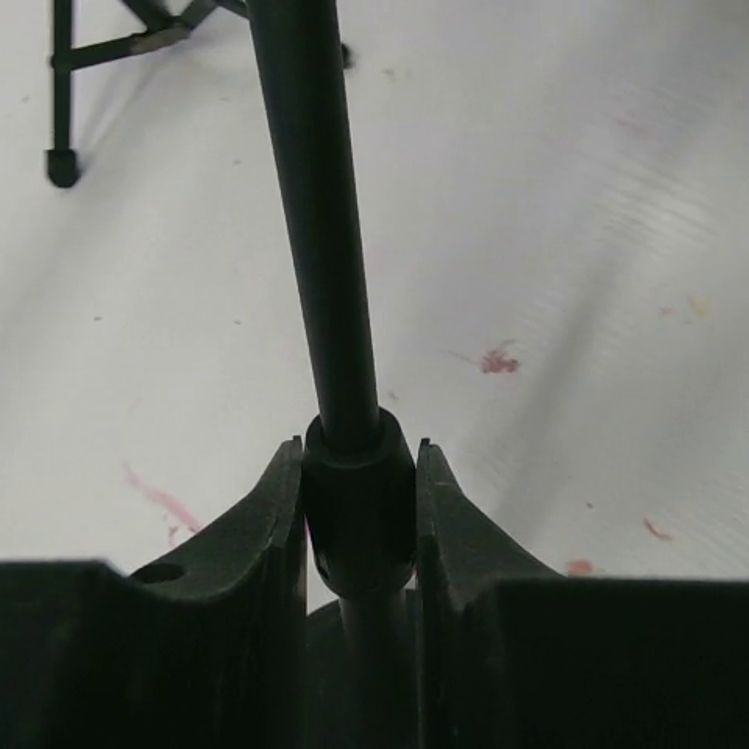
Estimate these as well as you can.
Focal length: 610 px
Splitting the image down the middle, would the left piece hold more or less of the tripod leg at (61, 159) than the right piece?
more

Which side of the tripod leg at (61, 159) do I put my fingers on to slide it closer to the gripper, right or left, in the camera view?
left

